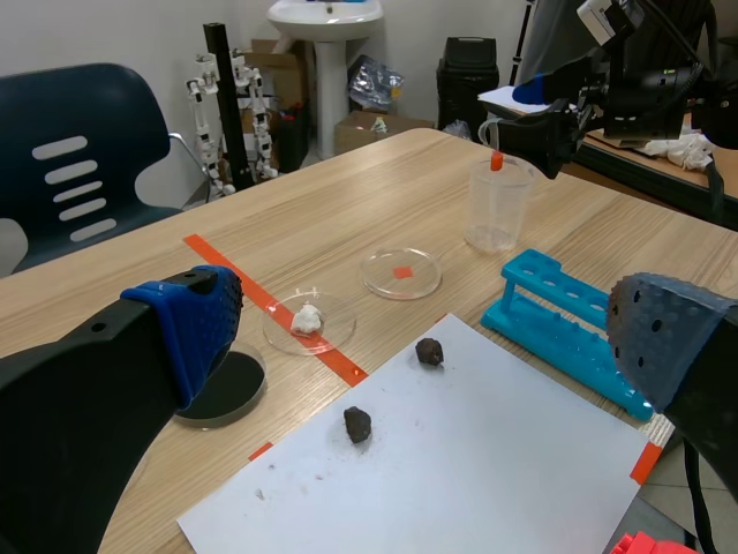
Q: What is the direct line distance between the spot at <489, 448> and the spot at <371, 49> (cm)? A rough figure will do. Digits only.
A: 240
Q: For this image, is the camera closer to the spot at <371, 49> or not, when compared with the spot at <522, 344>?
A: No
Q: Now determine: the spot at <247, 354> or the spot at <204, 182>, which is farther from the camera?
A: spot at <204, 182>
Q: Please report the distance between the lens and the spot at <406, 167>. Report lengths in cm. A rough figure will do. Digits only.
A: 75
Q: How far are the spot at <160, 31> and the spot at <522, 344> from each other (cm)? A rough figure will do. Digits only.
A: 180
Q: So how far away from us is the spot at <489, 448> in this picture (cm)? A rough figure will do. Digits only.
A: 35
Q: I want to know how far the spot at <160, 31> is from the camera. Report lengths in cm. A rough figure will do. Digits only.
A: 163
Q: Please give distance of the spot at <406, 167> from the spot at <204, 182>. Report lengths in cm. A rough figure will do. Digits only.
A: 158
